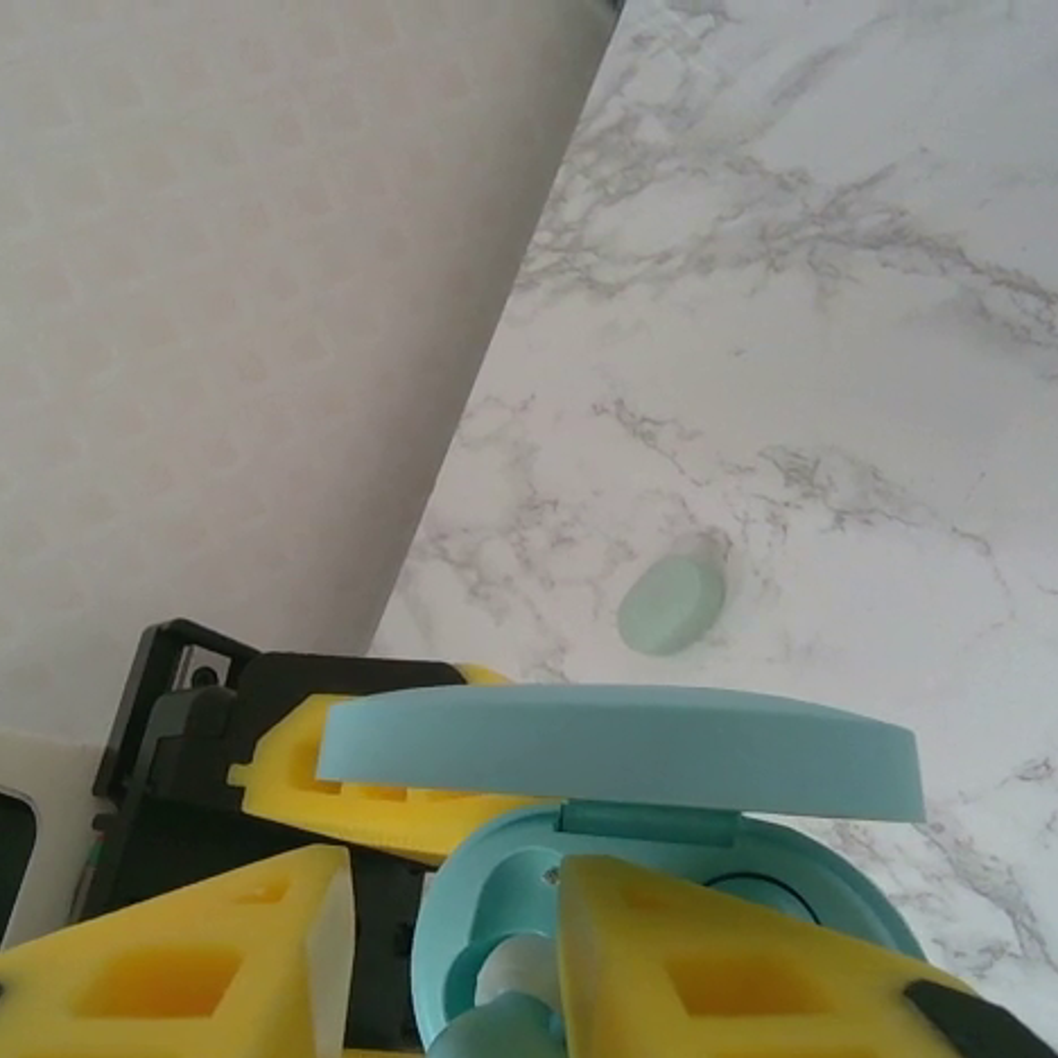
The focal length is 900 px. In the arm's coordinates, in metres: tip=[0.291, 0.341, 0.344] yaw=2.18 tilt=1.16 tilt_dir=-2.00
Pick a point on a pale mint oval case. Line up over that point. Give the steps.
Pale mint oval case: pixel (649, 769)
Spot straight below the gripper: right of the picture
Offset right in the picture: about 0.029 m (measured in the arm's xy plane; from this camera angle, the point appears left of the landing spot)
Offset up in the picture: about 0.007 m
Picture right, in the arm's axes = (cos(yaw), sin(yaw)) = (cos(2.18), sin(2.18)) = (-0.572, 0.820)
Picture up, in the arm's axes = (-sin(yaw), cos(yaw)) = (-0.820, -0.572)
Move = offset right * picture right + offset up * picture up = 0.029 * (-0.572, 0.820) + 0.007 * (-0.820, -0.572) = (-0.022, 0.020) m
Goal = tip + move = (0.291, 0.341) + (-0.022, 0.020) = (0.269, 0.361) m
Length of the move = sqrt((-0.022)^2 + 0.020^2) = 0.030 m
Lined up already (within 0.02 m)? 0.030 >= 0.02, so no
